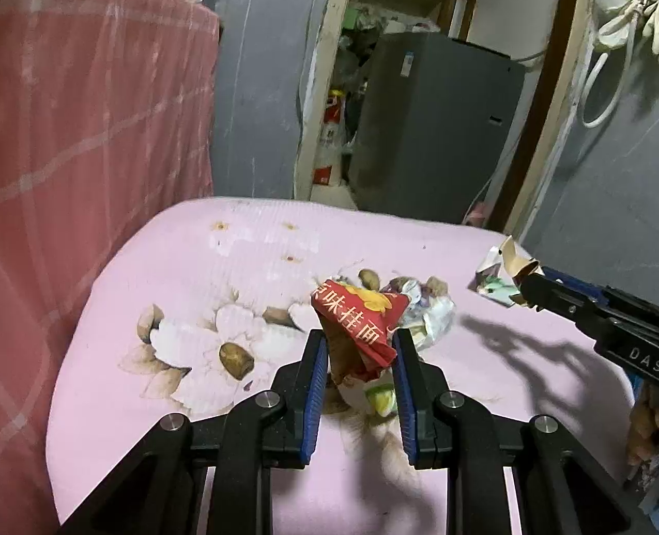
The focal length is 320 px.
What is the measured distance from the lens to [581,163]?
28.76 inches

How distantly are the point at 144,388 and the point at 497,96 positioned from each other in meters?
1.344

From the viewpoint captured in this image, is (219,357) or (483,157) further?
(483,157)

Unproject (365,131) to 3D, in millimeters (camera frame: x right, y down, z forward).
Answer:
(160, -627, 1367)

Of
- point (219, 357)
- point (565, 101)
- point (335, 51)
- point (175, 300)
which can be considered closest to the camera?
point (219, 357)

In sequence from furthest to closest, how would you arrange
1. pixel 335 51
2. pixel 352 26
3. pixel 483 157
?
pixel 352 26
pixel 483 157
pixel 335 51

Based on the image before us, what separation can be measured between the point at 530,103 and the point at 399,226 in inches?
43.24

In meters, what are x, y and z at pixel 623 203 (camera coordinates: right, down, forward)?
(0.816, -0.174, 0.585)

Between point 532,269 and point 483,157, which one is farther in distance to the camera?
point 483,157

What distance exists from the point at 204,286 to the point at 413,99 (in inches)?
40.20

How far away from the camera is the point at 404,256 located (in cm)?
30.4

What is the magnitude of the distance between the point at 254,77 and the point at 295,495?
2.266 feet

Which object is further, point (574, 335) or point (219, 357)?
point (574, 335)

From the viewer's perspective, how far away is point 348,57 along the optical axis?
4.487 feet

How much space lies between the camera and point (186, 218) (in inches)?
11.12

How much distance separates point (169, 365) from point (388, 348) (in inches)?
5.11

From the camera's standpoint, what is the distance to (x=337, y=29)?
534 mm

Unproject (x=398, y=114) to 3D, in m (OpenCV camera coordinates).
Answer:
(0.249, -0.568, 1.057)

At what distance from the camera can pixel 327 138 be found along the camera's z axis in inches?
60.31

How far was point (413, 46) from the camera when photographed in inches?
35.34

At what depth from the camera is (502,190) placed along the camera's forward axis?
965mm

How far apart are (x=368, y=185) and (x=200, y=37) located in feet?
3.497

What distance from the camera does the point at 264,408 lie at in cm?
7.5
